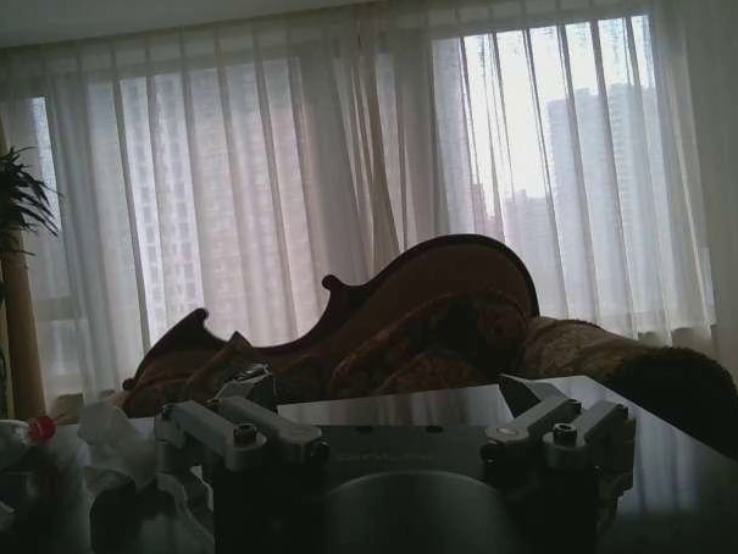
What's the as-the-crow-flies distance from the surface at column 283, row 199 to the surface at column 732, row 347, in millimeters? 2084 millimeters.
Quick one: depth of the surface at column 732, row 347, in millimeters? 1887 millimeters.
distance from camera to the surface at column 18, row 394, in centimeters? 239.7 centimeters.
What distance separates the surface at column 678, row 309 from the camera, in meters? 2.445 meters.
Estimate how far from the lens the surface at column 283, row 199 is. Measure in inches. 97.1 inches.
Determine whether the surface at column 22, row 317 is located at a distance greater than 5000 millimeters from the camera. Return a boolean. False
